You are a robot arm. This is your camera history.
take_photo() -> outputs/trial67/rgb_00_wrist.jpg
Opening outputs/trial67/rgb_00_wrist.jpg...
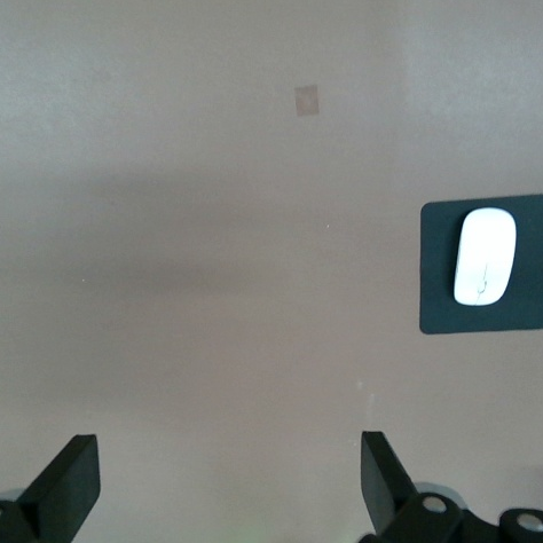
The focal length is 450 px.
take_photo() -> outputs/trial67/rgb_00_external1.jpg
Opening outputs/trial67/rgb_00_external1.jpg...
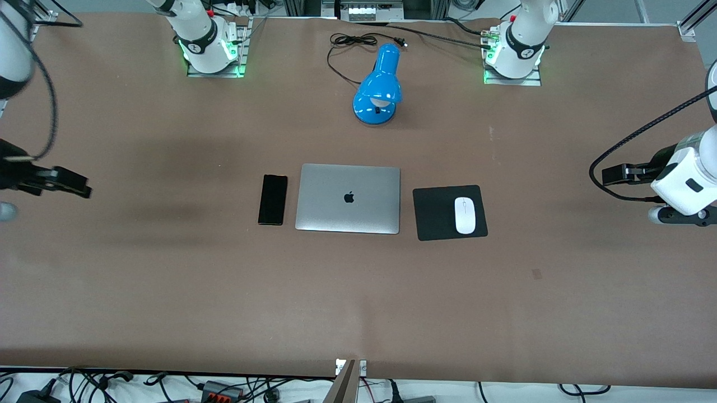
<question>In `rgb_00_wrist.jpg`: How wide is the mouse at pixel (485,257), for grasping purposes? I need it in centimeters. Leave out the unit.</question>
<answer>6.2</answer>
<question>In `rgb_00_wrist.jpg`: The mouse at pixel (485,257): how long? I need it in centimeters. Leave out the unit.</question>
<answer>11.3</answer>
